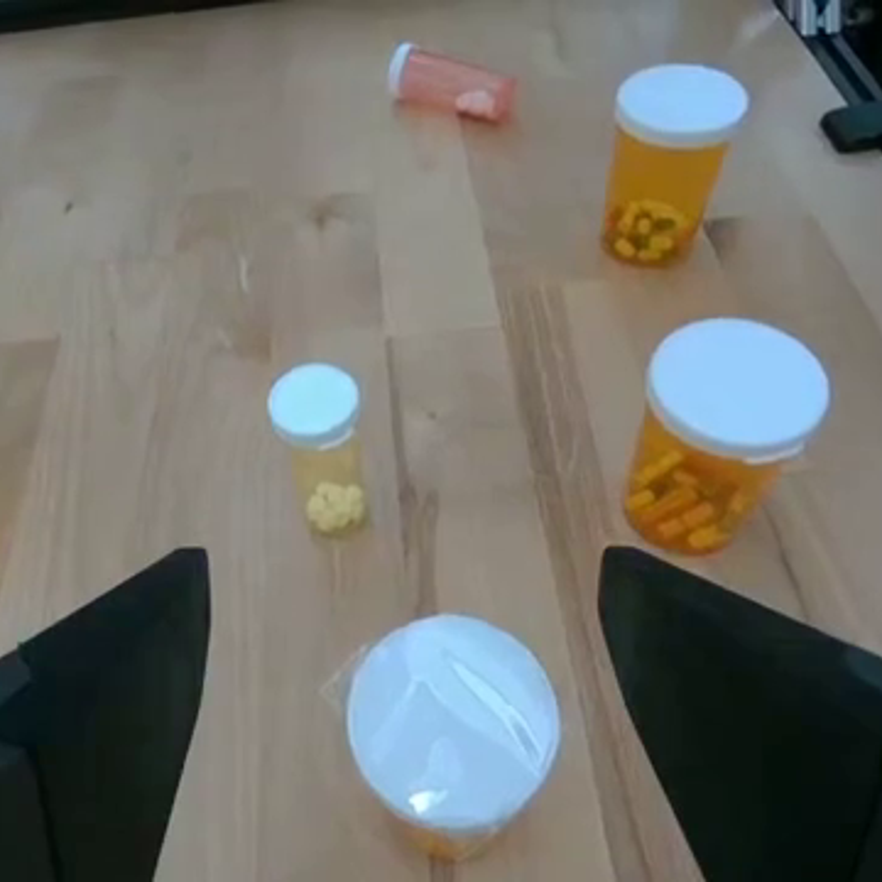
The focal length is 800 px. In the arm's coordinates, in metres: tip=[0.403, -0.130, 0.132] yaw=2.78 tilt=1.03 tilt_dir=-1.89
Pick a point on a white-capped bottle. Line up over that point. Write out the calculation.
White-capped bottle: pixel (454, 719)
Where the gripper would land: (413, 750)
Error right in the picture ≈ 0.008 m
Error up in the picture ≈ 0.006 m
Picture right, in the arm's axes = (cos(yaw), sin(yaw)) = (cos(2.78), sin(2.78)) = (-0.935, 0.354)
Picture up, in the arm's axes = (-sin(yaw), cos(yaw)) = (-0.354, -0.935)
Move = error right × picture right + error up × picture up = 0.008 × (-0.935, 0.354) + 0.006 × (-0.354, -0.935) = (-0.010, -0.003) m
Goal = tip + move = (0.403, -0.130) + (-0.010, -0.003) = (0.393, -0.133) m
Length of the move = √((-0.010)² + (-0.003)²) = 0.010 m
Already lined up (within 0.02 m)? 0.010 < 0.02, so yes
